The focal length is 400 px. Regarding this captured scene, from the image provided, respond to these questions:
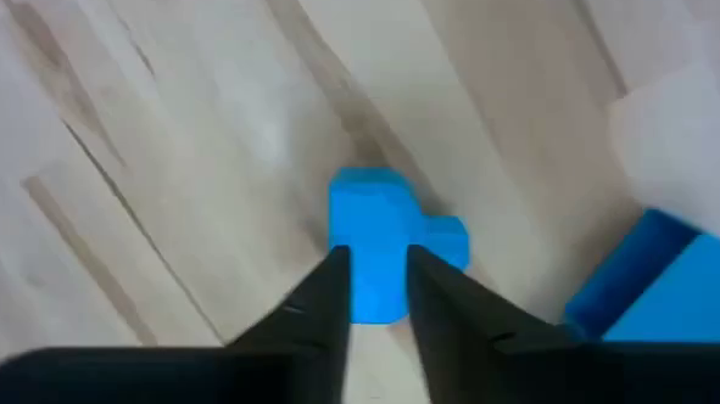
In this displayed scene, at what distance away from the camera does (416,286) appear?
96mm

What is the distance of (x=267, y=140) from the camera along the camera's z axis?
189mm

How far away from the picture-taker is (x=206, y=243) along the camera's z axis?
0.206 meters

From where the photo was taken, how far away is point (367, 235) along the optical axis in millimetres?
144

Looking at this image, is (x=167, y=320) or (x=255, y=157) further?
(x=167, y=320)

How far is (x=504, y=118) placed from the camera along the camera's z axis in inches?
7.01

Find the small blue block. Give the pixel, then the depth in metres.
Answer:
(373,236), 0.144 metres

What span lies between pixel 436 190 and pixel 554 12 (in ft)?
0.293

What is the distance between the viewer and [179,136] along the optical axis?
0.191m

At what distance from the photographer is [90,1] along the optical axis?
177 millimetres

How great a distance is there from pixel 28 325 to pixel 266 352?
0.912 feet

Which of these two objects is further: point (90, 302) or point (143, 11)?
point (90, 302)

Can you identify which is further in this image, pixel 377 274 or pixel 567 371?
pixel 377 274

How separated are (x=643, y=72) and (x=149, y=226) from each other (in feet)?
0.800

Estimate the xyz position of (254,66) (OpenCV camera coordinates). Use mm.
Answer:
(-49, -62, 180)

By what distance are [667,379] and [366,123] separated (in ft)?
0.515

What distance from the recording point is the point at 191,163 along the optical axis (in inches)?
7.66

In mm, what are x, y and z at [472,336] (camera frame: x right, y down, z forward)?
(19, 22, 67)
